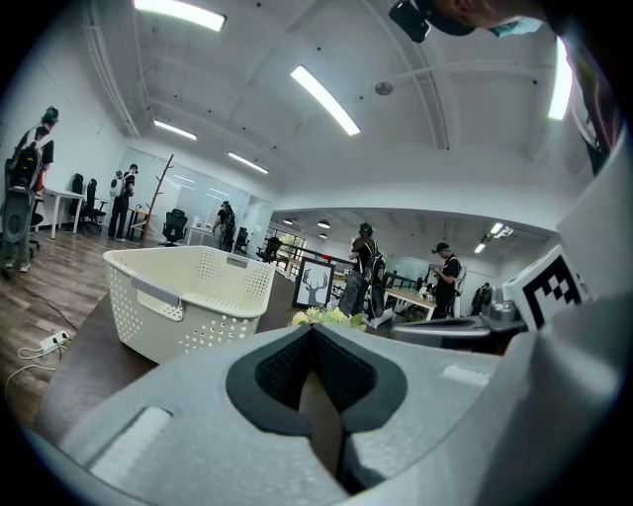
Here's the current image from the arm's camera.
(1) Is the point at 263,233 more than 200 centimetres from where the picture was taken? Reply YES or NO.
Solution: YES.
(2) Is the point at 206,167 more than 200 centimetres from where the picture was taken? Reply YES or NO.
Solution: YES.
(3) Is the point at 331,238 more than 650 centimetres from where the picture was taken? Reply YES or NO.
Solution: NO.
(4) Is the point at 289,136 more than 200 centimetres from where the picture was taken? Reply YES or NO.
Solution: YES.
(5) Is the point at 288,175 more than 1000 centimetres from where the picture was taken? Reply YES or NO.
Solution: NO.
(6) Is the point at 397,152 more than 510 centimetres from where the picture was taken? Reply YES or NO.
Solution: NO.
